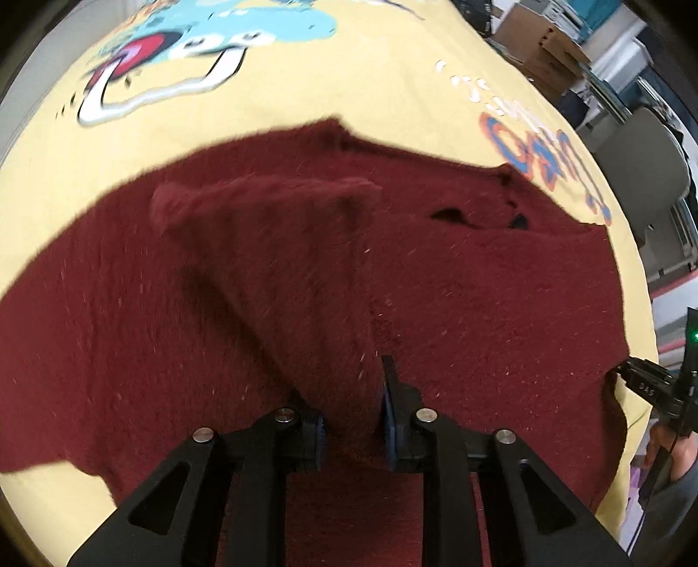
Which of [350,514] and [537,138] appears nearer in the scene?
[350,514]

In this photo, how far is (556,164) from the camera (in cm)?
29.5

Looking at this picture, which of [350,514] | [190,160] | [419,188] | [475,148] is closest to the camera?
[350,514]

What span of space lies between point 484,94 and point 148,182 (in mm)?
460

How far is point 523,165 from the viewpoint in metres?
0.257

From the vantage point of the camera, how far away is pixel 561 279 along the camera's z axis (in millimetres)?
191

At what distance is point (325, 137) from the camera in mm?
156

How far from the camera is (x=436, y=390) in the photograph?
0.419 ft

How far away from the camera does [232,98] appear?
18.3 cm

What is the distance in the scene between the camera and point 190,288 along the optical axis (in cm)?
11.9

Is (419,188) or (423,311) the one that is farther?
(419,188)

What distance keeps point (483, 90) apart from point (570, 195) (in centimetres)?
22.1

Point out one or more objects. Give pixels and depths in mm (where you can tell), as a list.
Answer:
- dark red knitted sweater [480, 297]: 154 mm
- sleeve [279, 244]
- grey chair [641, 165]
- yellow dinosaur-print cloth [349, 78]: 226 mm

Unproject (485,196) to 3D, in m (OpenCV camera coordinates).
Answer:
(0.109, -0.080, 0.191)

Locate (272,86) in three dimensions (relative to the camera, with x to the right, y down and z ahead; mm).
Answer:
(-79, -205, 198)

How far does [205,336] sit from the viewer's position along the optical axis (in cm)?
11.8

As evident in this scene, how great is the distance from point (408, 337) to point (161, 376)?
0.129 meters

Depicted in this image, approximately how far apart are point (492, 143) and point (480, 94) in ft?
0.482
